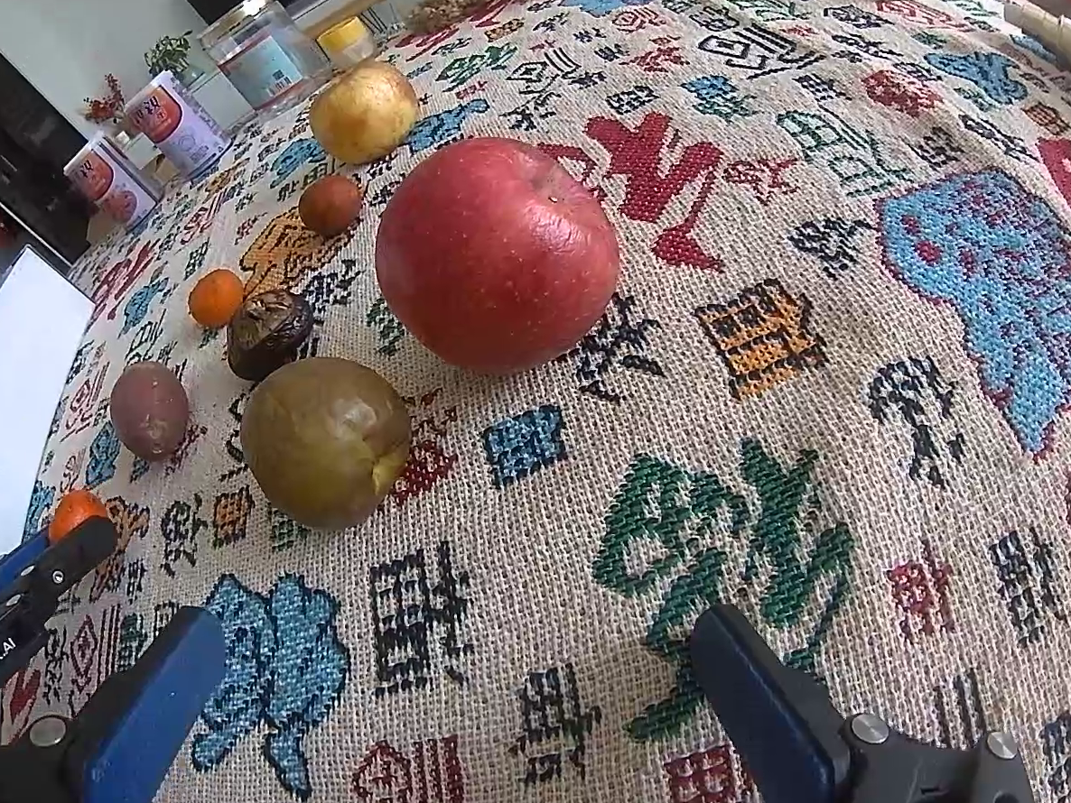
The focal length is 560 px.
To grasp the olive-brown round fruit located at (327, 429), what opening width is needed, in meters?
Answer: about 0.047 meters
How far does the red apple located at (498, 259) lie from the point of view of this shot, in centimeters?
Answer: about 12.4 centimeters
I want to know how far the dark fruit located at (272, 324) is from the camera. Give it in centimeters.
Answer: about 21.4 centimeters
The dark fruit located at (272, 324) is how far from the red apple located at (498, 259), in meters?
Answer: about 0.123 meters
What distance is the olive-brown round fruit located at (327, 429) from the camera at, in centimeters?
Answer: about 13.9 centimeters
